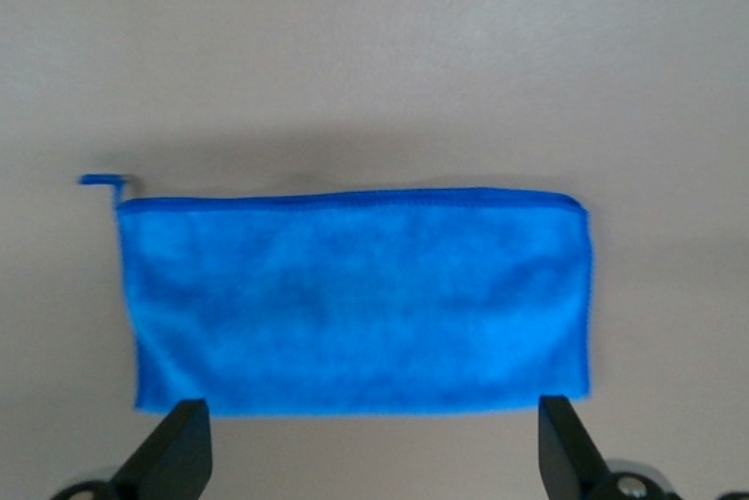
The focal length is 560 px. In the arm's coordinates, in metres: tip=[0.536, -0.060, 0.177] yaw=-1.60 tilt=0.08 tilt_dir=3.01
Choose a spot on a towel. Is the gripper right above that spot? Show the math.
Towel: at (357, 304)
Going straight down, the gripper lands at: (392, 246)
Error right in the image ≈ -0.022 m
Error up in the image ≈ -0.037 m
Image right, in the arm's axes = (cos(yaw), sin(yaw)) = (cos(-1.60), sin(-1.60)) = (-0.029, -1.000)
Image up, in the arm's axes = (-sin(yaw), cos(yaw)) = (1.000, -0.029)
Move = error right * image right + error up * image up = -0.022 * (-0.029, -1.000) + (-0.037) * (1.000, -0.029) = (-0.036, 0.023) m
Target = tip + move = (0.536, -0.060) + (-0.036, 0.023) = (0.500, -0.037) m
Length of the move = sqrt((-0.036)^2 + 0.023^2) = 0.043 m
Lined up (within 0.02 m)? 0.043 >= 0.02, so no
